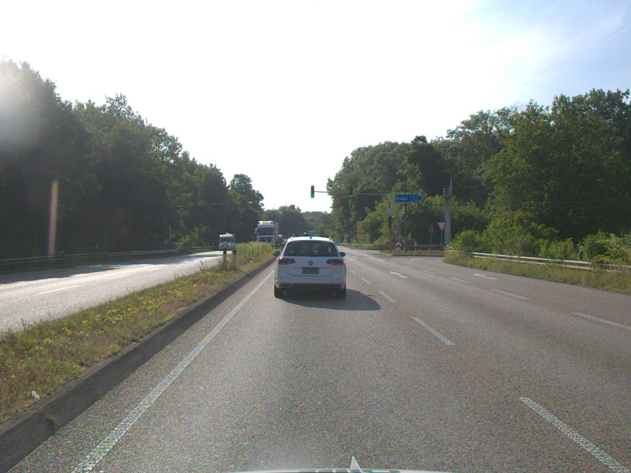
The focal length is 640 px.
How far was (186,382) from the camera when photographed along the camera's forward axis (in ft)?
21.6

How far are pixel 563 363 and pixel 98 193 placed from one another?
51.2 metres

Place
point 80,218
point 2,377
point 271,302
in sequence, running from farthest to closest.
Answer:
1. point 80,218
2. point 271,302
3. point 2,377

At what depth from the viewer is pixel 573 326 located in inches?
456

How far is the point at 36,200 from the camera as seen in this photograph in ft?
145

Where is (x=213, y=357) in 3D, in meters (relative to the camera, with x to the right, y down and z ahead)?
(-1.29, 1.45, 8.02)

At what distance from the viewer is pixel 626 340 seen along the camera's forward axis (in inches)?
393

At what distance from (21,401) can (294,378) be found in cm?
277

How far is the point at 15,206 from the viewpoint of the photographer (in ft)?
129

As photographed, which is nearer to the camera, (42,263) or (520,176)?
(42,263)

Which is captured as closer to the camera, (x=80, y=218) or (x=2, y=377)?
(x=2, y=377)

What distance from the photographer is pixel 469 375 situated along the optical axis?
7.06m

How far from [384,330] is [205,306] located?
12.9 feet

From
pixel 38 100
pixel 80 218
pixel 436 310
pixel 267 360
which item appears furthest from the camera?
pixel 80 218

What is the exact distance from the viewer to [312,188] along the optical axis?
63.9m

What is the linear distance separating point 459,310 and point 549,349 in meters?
4.69

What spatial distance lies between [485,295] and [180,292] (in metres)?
8.28

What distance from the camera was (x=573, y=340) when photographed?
32.0ft

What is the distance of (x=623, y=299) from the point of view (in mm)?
16780

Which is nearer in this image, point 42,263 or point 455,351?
point 455,351

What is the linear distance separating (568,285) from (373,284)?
723cm

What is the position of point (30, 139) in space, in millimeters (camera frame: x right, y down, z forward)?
(-17610, -5693, 39314)

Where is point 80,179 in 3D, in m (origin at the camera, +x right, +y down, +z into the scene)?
(-17.22, -4.00, 46.59)
